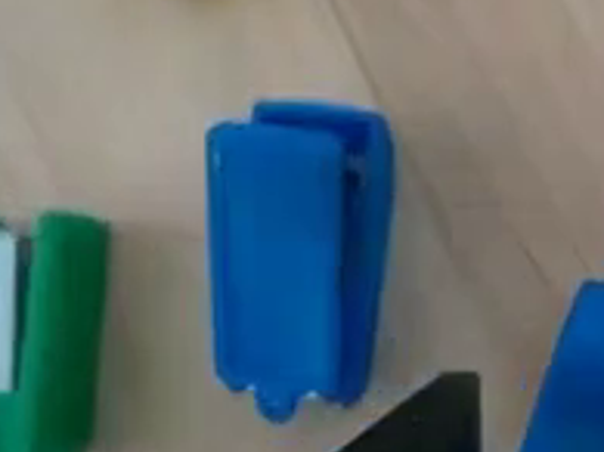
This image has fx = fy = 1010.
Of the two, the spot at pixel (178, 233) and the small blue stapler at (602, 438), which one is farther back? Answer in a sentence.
Of the spot at pixel (178, 233) and the small blue stapler at (602, 438), the more distant from the viewpoint is the spot at pixel (178, 233).

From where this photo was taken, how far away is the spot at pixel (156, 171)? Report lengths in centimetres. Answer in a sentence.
The depth of the spot at pixel (156, 171) is 15.4 centimetres.

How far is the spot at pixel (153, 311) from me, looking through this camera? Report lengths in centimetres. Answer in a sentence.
The depth of the spot at pixel (153, 311) is 15.3 centimetres.

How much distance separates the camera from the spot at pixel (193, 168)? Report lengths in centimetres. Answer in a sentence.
Measured from the camera, the spot at pixel (193, 168) is 15.2 centimetres away.

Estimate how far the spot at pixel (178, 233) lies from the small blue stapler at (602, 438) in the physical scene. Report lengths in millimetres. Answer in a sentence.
Measured point to point, the small blue stapler at (602, 438) and the spot at pixel (178, 233) are 70 millimetres apart.

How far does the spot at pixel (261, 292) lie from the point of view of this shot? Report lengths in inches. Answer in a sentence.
The camera sees the spot at pixel (261, 292) at a depth of 5.0 inches.

